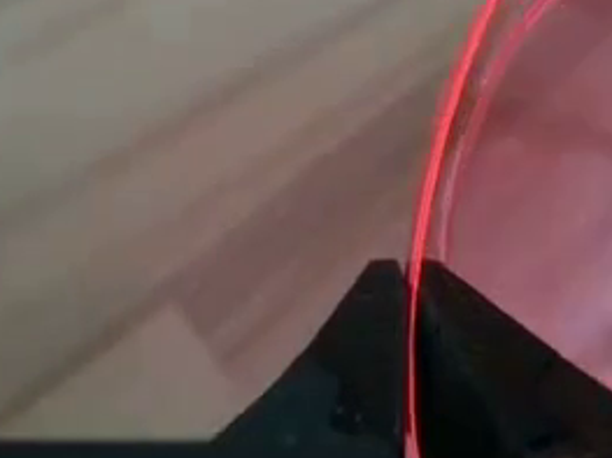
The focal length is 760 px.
Need depth of the spot at (208, 433) from the camera. Answer: 6.5 inches.
Need depth of the spot at (24, 340) from the camera. Answer: 5.8 inches.
Need depth of the spot at (352, 24) from the camera. Answer: 7.6 inches.
Need depth of the spot at (273, 396) from the camera. Answer: 2.7 inches.
Need depth of the spot at (373, 161) from the camera. Answer: 7.5 inches.
